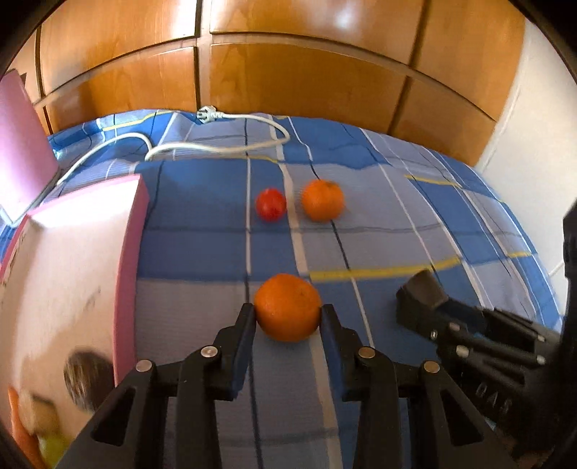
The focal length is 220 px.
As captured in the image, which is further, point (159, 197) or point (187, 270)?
point (159, 197)

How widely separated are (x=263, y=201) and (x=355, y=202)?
9.7 cm

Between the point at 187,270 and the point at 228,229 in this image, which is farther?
the point at 228,229

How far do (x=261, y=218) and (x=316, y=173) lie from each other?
95 mm

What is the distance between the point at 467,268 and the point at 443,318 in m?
0.14

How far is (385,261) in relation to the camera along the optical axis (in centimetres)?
17.4

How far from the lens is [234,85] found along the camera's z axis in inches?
11.25

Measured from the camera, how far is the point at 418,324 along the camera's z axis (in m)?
0.11

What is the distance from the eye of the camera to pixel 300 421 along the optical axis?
95 millimetres

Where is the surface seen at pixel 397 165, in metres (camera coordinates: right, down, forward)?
(0.166, -0.129, 0.286)

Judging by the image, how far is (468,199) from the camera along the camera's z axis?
0.28 m

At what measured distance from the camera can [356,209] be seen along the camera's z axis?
0.21 metres

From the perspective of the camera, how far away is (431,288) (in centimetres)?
12.5

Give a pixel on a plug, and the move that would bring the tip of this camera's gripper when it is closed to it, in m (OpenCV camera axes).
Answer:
(207, 114), offset (-0.132, -0.263, 0.171)

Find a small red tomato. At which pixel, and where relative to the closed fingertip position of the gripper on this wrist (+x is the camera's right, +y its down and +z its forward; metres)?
(271, 204), offset (-0.012, -0.072, 0.042)

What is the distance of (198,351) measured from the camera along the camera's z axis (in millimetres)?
73

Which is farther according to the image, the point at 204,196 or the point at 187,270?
the point at 204,196

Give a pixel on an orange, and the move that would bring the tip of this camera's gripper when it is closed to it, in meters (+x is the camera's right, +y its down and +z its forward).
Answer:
(287, 307), offset (0.000, -0.008, -0.026)

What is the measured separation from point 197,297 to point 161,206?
10.2 cm

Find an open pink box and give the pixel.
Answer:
[71, 274]

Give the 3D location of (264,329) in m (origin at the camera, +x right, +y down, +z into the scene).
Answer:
(-0.012, 0.040, 0.110)
